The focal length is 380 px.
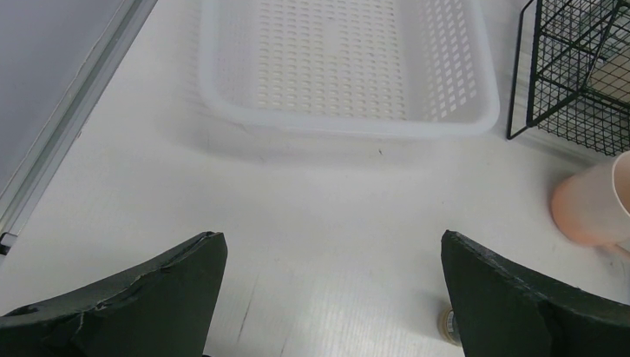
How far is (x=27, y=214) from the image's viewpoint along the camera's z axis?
1.151ft

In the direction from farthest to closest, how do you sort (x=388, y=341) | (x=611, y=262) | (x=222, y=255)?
1. (x=611, y=262)
2. (x=388, y=341)
3. (x=222, y=255)

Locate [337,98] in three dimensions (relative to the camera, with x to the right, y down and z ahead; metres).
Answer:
(0.027, -0.090, 0.431)

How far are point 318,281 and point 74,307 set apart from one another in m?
0.298

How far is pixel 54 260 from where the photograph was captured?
0.335 m

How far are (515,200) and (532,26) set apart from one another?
272mm

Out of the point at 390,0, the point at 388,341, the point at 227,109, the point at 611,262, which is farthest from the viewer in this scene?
the point at 390,0

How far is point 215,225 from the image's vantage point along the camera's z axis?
0.366 meters

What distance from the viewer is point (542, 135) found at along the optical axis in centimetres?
46.5

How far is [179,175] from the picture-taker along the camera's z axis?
0.378m

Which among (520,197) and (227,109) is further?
(520,197)

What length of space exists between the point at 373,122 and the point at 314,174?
0.111 m

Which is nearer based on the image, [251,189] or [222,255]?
[222,255]

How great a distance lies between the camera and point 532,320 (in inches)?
2.99

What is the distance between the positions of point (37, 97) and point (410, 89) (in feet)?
1.330

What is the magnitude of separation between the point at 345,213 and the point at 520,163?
0.761ft

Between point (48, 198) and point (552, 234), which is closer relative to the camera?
point (48, 198)

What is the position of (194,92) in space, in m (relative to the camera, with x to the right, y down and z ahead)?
(-0.128, -0.091, 0.413)

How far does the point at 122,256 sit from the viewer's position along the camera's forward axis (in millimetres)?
344

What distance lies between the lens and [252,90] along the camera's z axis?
1.371 feet

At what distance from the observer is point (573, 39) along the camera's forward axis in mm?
513

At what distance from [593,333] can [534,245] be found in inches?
16.20

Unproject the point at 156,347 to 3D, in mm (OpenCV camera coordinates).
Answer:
(-40, 42, 95)
